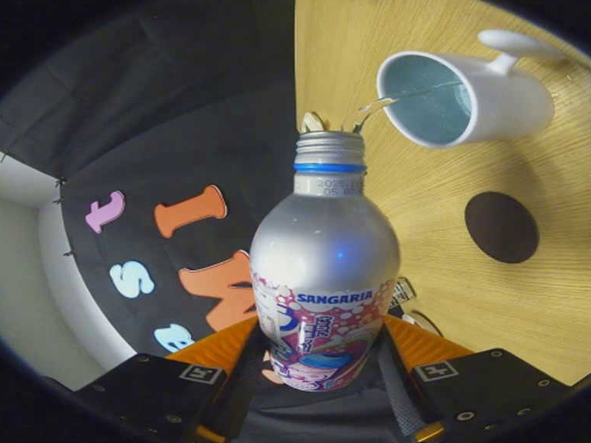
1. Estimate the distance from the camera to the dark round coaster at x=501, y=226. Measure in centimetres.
14.4 cm
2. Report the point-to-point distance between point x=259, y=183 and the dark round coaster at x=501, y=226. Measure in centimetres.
64.6 cm
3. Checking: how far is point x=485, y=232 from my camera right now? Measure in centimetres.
16.4 cm
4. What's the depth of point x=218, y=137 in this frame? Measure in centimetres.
70.3 cm
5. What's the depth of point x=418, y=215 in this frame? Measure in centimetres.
26.5 cm
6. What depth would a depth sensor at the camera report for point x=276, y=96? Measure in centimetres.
68.4 cm
